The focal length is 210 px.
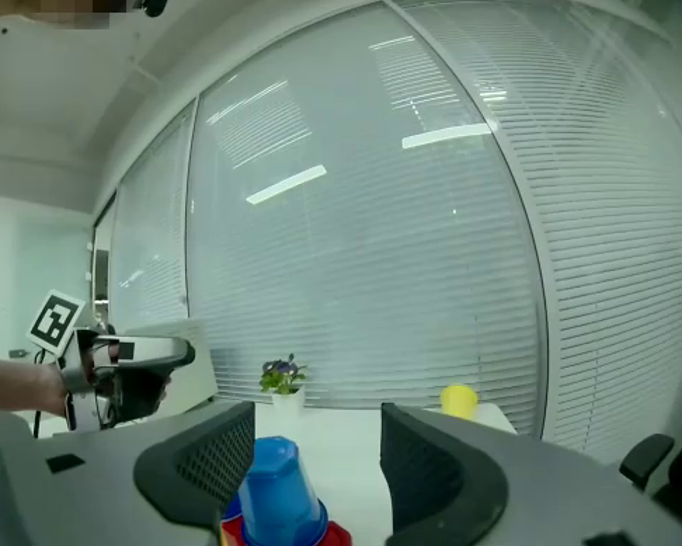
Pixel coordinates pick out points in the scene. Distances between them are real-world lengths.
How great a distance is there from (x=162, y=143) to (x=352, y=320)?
61.92 inches

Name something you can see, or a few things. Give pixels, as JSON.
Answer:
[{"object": "upturned blue cup", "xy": [279, 498]}]

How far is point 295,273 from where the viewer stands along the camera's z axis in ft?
1.884

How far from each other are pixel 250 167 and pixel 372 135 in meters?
0.420

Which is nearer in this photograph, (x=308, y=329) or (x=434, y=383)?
(x=434, y=383)

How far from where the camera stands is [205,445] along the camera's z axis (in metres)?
0.053

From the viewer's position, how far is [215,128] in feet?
2.572

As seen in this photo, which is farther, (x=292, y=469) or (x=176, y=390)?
(x=176, y=390)

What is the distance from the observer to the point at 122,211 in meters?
1.076

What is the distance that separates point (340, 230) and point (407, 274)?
0.658 feet

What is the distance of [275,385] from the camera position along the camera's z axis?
431 millimetres

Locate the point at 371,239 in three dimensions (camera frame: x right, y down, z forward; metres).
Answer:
(0.074, -0.083, 0.522)

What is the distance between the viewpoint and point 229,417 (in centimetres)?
7.5

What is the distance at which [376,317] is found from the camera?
0.494 meters

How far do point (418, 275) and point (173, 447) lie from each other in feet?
1.626

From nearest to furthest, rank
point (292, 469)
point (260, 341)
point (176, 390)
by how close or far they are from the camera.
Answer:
1. point (292, 469)
2. point (176, 390)
3. point (260, 341)

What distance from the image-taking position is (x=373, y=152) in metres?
0.545

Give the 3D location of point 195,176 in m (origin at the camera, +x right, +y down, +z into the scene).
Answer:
(-0.621, -0.447, 0.776)
